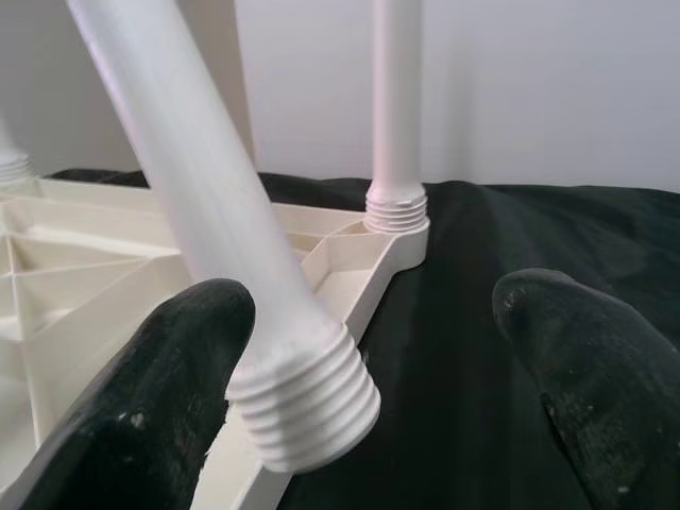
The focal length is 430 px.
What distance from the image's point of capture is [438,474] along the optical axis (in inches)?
7.31

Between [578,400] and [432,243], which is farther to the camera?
[432,243]

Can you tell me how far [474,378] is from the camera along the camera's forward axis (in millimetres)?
241

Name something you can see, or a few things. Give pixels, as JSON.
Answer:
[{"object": "thread", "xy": [308, 393]}]

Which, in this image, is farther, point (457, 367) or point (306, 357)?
point (457, 367)

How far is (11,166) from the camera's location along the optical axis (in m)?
0.517

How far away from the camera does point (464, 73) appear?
1.731 feet

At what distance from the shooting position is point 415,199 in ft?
1.186

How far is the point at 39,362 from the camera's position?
25.1 centimetres

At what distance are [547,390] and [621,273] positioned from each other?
1.182 feet

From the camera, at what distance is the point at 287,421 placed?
0.454 feet

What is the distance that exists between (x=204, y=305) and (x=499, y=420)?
0.187 metres

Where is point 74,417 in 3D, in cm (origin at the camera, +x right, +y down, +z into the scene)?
(-3.6, 2.3, 5.8)

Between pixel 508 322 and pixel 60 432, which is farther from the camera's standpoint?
pixel 508 322

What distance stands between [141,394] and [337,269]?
0.306 metres

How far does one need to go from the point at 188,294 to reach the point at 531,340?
0.069 metres

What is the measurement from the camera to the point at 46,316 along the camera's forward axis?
1.025 feet

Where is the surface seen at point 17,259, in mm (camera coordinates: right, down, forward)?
(-287, 9, 380)
